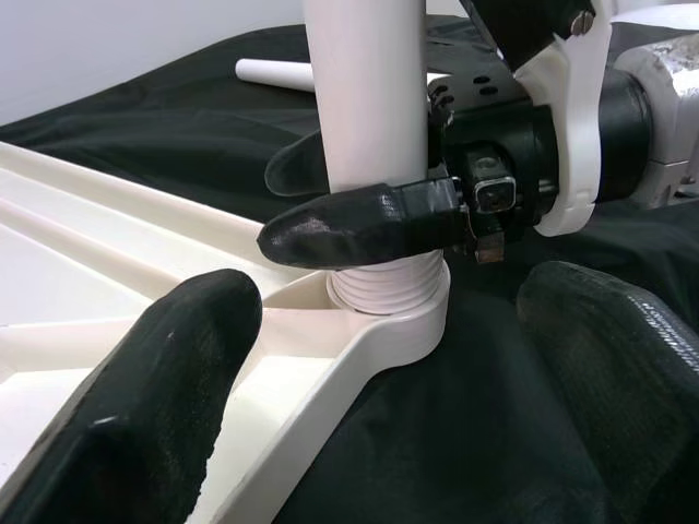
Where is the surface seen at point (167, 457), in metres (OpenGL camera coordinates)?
(-0.026, -0.027, -0.061)

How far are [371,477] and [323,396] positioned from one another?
3.1 cm

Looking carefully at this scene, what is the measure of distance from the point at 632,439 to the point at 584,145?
9.5cm

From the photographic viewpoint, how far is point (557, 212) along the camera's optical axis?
5.81 inches

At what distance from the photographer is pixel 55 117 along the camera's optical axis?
0.397 metres

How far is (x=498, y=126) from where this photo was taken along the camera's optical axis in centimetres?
13.7

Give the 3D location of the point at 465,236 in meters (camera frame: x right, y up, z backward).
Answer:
(0.037, 0.008, -0.144)

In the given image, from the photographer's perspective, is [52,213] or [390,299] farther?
[52,213]

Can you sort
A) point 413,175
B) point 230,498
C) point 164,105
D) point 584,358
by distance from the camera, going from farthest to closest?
point 164,105 → point 413,175 → point 230,498 → point 584,358

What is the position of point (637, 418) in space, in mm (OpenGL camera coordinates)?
(42, -23, -66)

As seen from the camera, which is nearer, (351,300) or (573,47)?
(573,47)

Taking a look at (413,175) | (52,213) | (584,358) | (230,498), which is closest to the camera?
(584,358)

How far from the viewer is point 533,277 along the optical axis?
9.4 centimetres

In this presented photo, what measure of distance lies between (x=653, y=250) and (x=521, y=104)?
0.121 meters

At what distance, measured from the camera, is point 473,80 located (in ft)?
0.509

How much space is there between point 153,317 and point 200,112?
366 mm

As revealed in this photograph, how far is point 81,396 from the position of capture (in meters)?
0.058

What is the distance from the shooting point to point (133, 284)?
212 mm

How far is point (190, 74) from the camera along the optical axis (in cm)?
47.8

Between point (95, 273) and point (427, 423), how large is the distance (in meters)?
0.180

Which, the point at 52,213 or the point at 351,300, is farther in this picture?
the point at 52,213

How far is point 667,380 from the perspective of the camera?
0.061m

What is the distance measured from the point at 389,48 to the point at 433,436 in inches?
4.98
